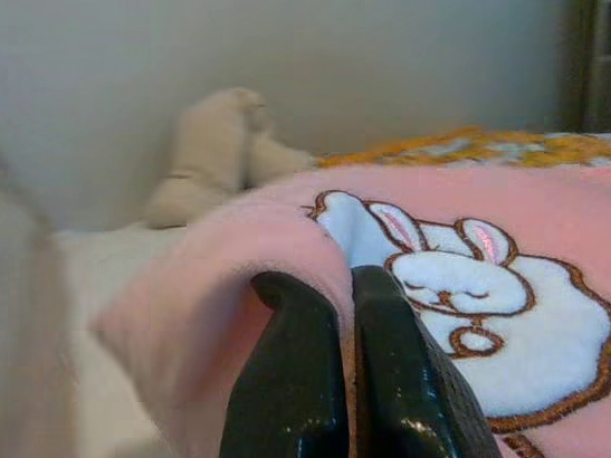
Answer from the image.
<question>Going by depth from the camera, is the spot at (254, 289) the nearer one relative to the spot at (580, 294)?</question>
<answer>yep</answer>
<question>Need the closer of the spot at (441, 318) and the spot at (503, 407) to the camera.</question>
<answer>spot at (503, 407)</answer>
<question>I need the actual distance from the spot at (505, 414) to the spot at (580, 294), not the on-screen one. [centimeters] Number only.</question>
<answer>4.9</answer>
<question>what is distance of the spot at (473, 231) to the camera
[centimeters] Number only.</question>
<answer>15.7</answer>
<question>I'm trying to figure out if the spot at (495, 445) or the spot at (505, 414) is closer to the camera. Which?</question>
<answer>spot at (495, 445)</answer>
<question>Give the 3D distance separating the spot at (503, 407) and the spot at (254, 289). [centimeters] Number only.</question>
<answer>6.3</answer>
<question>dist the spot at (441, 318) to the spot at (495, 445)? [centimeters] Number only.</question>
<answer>6.5</answer>
